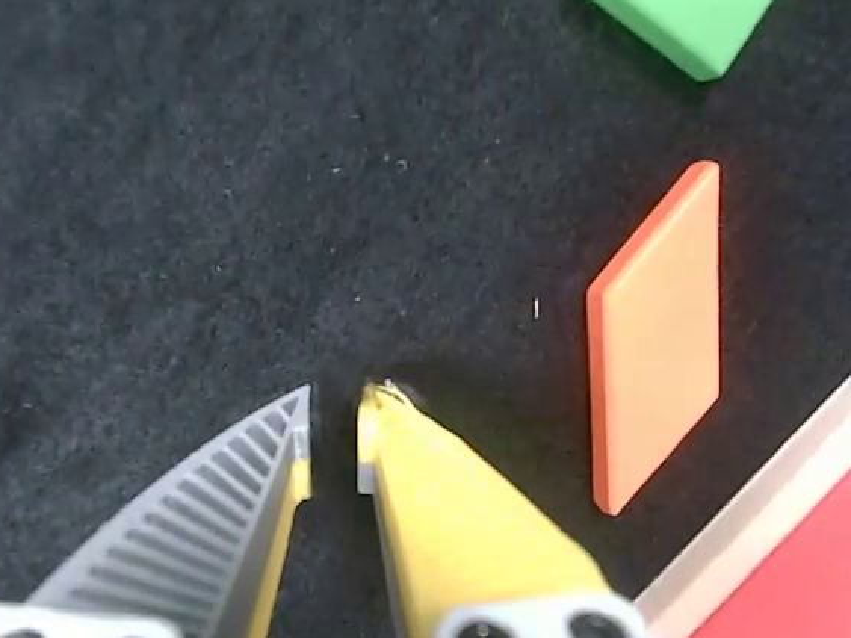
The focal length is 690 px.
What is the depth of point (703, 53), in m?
0.13
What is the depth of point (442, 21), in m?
0.13
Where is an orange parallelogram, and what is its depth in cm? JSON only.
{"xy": [655, 298], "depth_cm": 13.5}
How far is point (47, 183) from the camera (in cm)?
13.0
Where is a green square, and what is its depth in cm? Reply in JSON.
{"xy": [694, 3], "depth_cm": 12.7}
